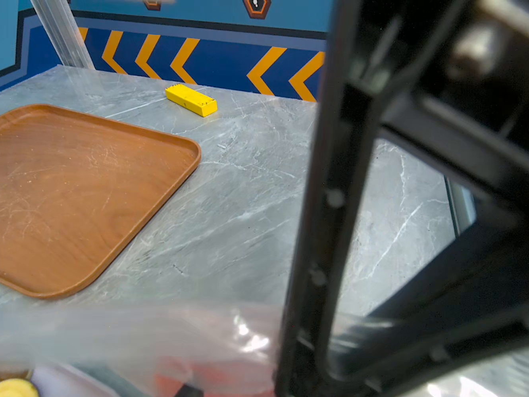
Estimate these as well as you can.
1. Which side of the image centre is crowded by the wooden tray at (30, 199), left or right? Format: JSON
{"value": "left"}
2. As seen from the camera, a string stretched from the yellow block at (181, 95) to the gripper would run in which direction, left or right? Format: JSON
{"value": "right"}
